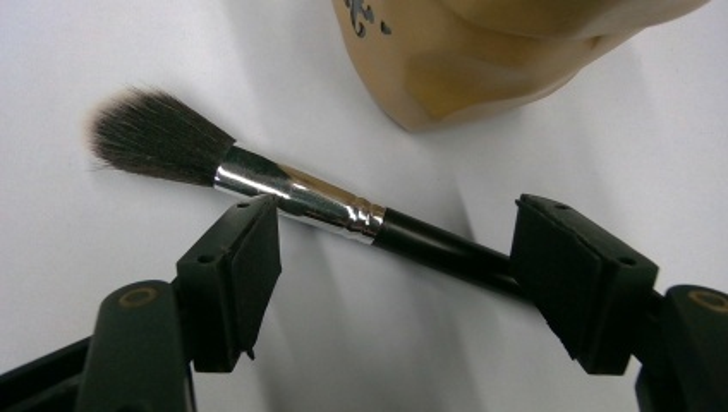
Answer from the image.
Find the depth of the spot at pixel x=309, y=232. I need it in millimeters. Approx. 112 millimeters
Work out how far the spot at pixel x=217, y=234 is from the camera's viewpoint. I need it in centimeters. Approx. 7.1 centimeters
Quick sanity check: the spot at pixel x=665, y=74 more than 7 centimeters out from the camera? Yes
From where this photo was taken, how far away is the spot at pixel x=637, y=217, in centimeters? Approx. 12.6 centimeters
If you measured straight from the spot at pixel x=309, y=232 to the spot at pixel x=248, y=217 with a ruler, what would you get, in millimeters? Approx. 35 millimeters
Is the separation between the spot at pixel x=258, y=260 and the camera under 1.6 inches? No
